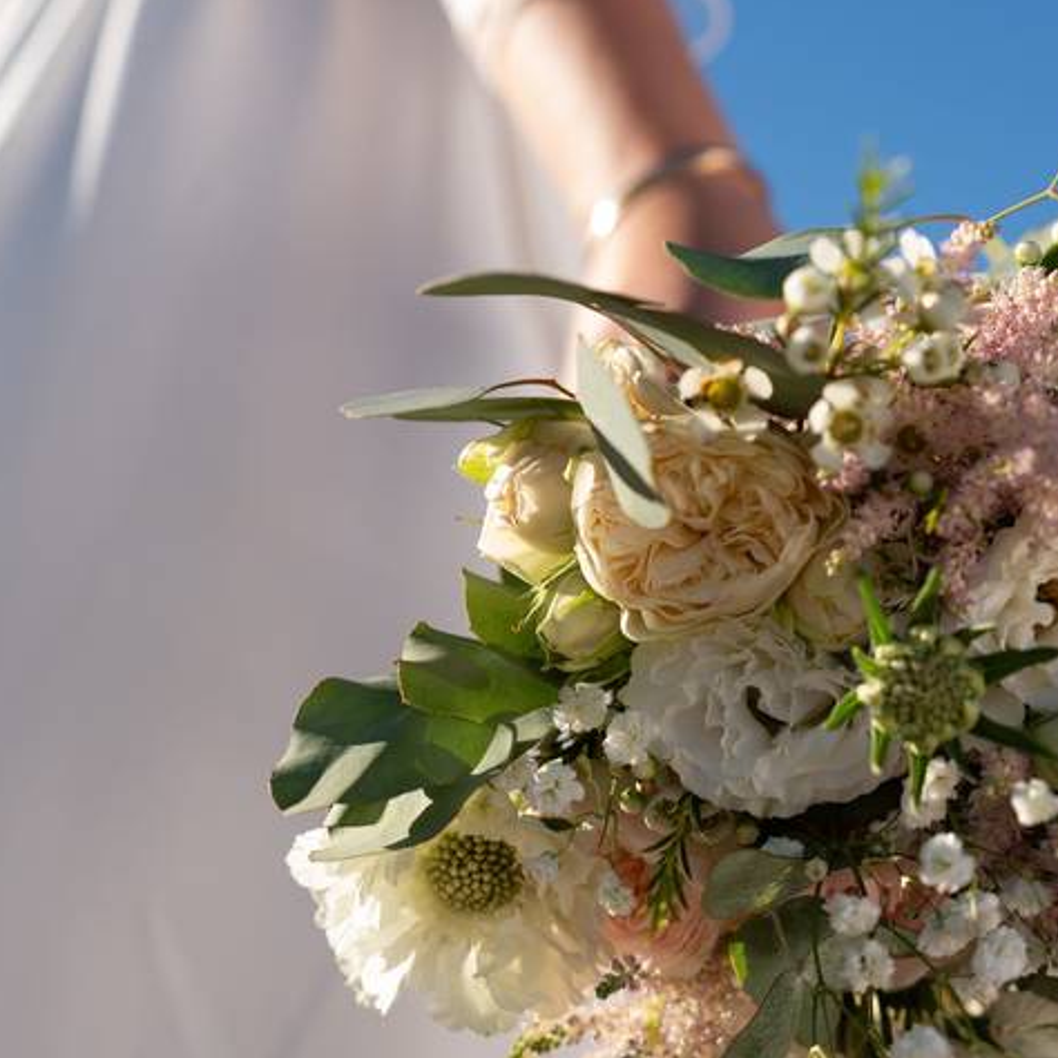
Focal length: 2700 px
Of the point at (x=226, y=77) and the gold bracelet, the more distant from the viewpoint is the point at (x=226, y=77).
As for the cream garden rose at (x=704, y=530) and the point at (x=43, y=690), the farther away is the point at (x=43, y=690).
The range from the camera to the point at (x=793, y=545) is 62.9 cm.
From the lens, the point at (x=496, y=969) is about 67.5 cm away.
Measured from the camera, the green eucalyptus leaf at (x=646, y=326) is 63.3 cm away.
